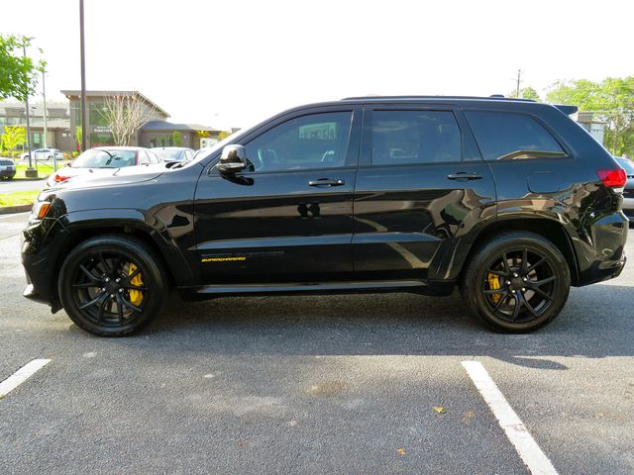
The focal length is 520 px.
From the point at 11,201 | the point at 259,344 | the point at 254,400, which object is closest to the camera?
the point at 254,400

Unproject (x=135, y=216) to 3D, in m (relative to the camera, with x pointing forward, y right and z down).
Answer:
(4.04, -1.41, -0.16)

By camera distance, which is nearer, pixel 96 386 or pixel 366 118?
pixel 96 386

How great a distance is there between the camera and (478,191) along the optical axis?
13.6 feet

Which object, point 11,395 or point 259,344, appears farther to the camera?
point 259,344

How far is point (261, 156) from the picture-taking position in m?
4.18

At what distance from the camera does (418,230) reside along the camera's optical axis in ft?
13.6

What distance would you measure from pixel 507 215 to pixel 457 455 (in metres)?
2.18

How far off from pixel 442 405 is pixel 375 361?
72 cm

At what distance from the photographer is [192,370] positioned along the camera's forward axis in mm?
3592

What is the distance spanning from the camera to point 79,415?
2.97 metres

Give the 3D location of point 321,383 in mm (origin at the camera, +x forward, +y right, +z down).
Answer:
(3383, 29, 945)

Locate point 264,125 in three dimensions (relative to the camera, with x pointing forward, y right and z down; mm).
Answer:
(4188, -425, -901)

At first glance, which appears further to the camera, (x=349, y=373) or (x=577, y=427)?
(x=349, y=373)

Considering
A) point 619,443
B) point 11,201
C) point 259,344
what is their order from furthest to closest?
point 11,201 > point 259,344 > point 619,443

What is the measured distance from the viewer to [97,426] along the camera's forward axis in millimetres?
2859

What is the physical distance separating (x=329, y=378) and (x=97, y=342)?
6.28 feet

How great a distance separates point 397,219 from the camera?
13.5 ft

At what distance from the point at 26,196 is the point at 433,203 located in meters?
15.6

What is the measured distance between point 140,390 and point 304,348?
1.24m

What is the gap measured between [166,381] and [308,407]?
0.99 meters

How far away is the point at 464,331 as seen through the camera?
438 cm

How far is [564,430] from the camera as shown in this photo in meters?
2.80
